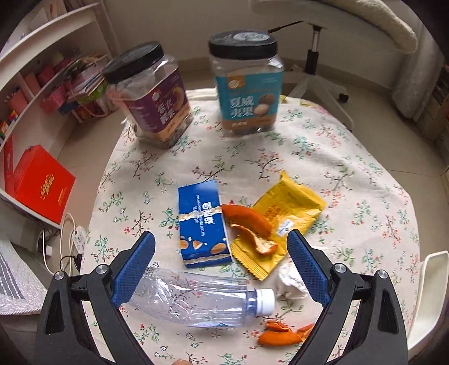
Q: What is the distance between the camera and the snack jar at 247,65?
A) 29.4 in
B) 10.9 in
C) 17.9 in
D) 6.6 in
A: D
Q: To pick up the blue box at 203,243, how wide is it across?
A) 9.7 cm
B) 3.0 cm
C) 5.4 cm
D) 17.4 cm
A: C
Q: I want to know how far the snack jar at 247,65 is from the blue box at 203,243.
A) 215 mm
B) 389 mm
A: A
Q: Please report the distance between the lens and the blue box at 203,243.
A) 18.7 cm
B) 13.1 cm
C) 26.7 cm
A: A
